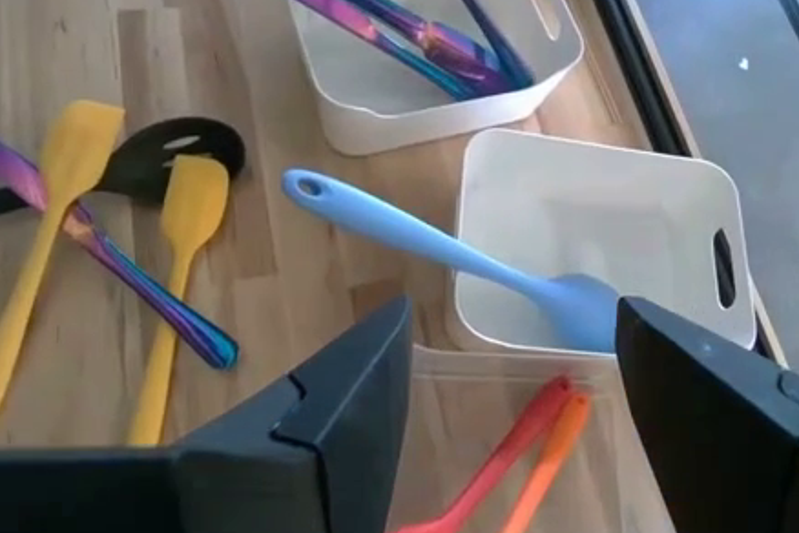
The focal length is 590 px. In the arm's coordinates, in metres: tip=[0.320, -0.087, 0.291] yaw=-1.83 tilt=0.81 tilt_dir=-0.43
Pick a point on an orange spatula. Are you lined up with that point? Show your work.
Orange spatula: at (549, 462)
Spot straight below the gripper: (401, 440)
Error right in the picture ≈ 0.088 m
Error up in the picture ≈ -0.014 m
Picture right, in the arm's axes = (cos(yaw), sin(yaw)) = (cos(-1.83), sin(-1.83)) = (-0.256, -0.967)
Picture up, in the arm's axes = (-sin(yaw), cos(yaw)) = (0.967, -0.256)
Move = error right × picture right + error up × picture up = 0.088 × (-0.256, -0.967) + (-0.014) × (0.967, -0.256) = (-0.036, -0.082) m
New position = tip + move = (0.320, -0.087) + (-0.036, -0.082) = (0.284, -0.169) m
Distance to move = √((-0.036)² + (-0.082)²) = 0.090 m
Lined up (within 0.02 m)? 0.090 ≥ 0.02, so no
